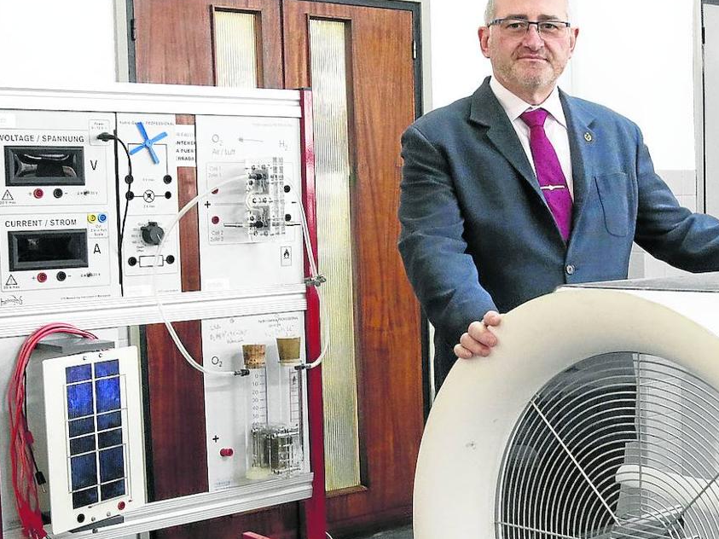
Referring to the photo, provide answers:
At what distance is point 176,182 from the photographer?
2.46 metres

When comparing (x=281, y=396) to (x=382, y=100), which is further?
(x=382, y=100)

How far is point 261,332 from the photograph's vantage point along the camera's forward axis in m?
2.59

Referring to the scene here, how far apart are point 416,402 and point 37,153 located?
6.76 feet

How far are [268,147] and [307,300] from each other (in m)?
0.40

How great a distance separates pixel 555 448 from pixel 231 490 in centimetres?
155

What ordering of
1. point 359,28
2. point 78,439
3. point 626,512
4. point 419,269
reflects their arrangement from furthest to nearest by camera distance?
point 359,28 → point 78,439 → point 419,269 → point 626,512

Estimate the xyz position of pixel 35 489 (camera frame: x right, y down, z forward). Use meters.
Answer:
(-0.70, 0.48, 2.23)

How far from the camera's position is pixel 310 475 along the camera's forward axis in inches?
104

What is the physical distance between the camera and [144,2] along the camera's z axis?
332 cm

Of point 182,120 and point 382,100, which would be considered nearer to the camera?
point 182,120

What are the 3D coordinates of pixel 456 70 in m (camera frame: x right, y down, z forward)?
(0.38, -0.78, 3.99)

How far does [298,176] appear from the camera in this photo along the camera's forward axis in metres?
2.64

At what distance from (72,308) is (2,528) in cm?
49

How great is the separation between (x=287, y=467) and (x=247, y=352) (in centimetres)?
31

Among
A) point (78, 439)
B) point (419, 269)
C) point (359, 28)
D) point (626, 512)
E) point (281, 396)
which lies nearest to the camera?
point (626, 512)

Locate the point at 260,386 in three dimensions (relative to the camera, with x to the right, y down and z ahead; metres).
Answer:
(-0.25, 0.30, 2.58)

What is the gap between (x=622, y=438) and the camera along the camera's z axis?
1.08 m

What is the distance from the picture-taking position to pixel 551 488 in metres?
1.14

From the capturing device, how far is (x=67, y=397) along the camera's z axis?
216 centimetres

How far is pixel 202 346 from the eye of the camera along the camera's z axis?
8.39 feet

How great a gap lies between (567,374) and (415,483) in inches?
9.1
